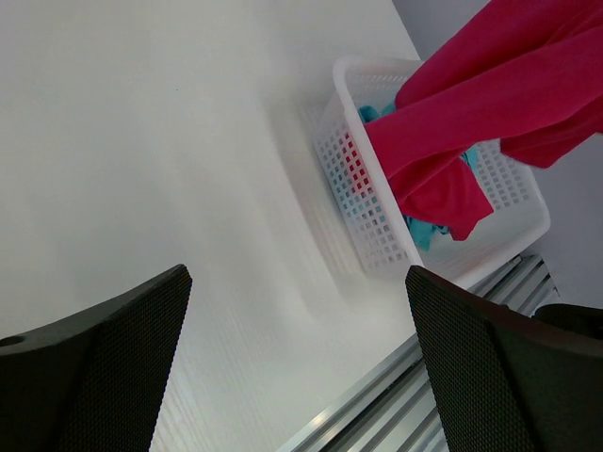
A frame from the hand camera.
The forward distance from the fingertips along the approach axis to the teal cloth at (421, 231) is 213 mm.
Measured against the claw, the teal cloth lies right.
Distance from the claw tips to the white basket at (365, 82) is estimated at 332 mm.
